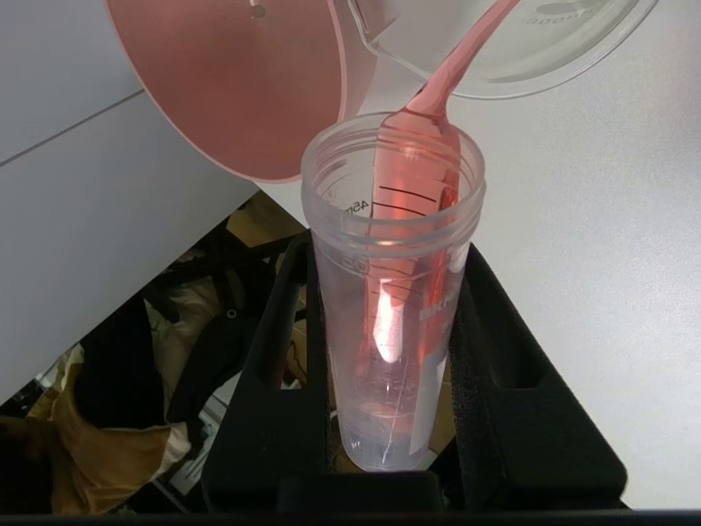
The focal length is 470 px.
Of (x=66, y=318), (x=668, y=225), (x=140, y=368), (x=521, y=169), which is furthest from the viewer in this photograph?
(x=140, y=368)

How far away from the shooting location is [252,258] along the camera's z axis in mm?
1119

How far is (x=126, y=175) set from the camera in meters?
0.492

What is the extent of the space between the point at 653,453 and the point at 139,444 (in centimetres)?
89.6

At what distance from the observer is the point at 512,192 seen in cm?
27.5

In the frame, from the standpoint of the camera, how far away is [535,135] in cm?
24.5

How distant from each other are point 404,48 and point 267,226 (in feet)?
4.747

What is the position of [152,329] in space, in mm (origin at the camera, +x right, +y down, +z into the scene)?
(-423, 142, 996)

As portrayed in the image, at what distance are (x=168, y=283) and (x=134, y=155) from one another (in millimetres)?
570

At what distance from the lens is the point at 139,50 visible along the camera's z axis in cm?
25.1

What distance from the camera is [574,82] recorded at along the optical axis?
0.718 ft

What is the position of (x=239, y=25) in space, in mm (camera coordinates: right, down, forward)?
(-65, -138, 269)

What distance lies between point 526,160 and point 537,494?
22.3cm

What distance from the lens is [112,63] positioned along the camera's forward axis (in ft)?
1.197

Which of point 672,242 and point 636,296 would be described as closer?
point 672,242

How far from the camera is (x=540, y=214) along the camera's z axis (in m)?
0.272

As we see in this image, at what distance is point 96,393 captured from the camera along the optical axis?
92.6 cm

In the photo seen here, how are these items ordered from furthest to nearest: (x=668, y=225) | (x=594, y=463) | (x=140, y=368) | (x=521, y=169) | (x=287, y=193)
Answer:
(x=140, y=368) > (x=287, y=193) > (x=521, y=169) > (x=668, y=225) > (x=594, y=463)

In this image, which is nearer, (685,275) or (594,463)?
(594,463)

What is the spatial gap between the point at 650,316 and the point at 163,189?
52.7 cm

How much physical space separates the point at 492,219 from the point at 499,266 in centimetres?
3.8

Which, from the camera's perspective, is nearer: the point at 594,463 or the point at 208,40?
the point at 594,463

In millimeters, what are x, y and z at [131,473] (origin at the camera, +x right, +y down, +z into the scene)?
(-434, 416, 920)
